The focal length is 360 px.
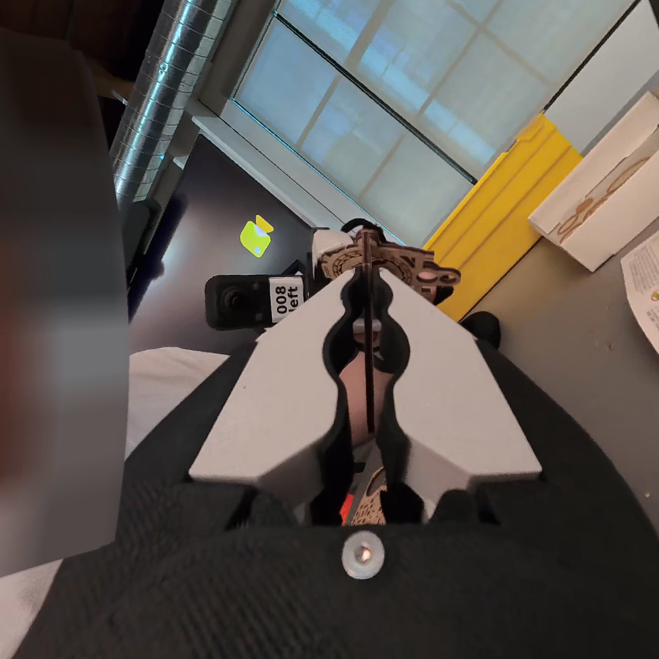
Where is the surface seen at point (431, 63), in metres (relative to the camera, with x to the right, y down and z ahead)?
(0.726, -1.893, 2.353)

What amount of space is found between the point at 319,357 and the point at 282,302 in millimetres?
234

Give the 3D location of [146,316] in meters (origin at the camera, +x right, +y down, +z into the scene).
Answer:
(-0.941, -0.089, 2.029)

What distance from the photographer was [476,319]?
1.224ft

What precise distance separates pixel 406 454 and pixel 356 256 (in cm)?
11.1

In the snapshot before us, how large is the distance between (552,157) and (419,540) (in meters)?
0.47

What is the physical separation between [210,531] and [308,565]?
0.02 meters

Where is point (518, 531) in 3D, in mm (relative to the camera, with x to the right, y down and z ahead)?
(30, 31, 56)

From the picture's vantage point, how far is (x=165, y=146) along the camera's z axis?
2.62m

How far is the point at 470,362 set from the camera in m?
0.09

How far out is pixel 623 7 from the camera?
1.86 metres

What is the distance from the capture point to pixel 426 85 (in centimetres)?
241.6

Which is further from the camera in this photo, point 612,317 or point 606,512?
point 612,317

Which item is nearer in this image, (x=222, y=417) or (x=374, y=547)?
(x=374, y=547)

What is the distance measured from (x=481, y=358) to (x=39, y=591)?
0.35 metres

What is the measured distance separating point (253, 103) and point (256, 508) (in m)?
3.45

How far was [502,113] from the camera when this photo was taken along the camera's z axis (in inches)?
90.66

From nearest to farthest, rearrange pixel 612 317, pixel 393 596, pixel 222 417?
1. pixel 393 596
2. pixel 222 417
3. pixel 612 317

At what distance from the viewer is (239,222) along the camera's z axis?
5.368ft

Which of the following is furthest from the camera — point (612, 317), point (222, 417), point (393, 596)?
point (612, 317)

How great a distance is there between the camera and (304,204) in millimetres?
2785

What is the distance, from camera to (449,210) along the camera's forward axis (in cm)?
266.4
